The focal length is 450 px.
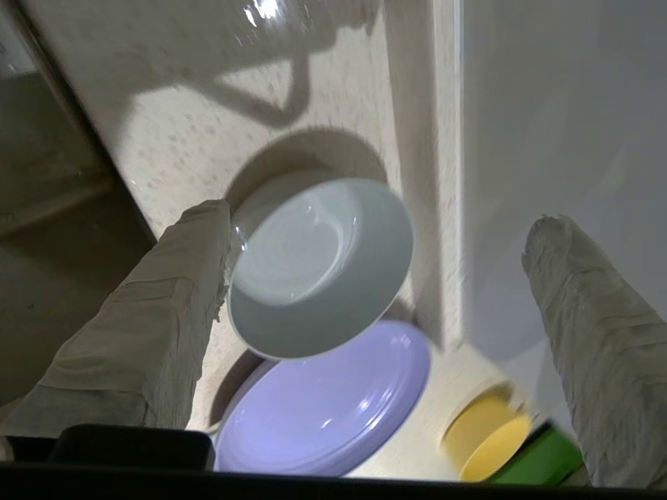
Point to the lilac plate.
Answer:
[328, 410]

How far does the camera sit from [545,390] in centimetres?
31.3

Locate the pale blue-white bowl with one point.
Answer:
(320, 268)

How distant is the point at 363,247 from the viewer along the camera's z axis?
0.302 metres

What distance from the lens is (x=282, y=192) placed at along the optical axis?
0.248m

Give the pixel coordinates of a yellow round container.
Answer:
(488, 433)

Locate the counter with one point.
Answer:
(183, 117)

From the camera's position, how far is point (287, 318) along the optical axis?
29.6 centimetres

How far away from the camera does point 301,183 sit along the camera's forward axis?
25.1 cm

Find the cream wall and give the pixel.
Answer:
(620,125)
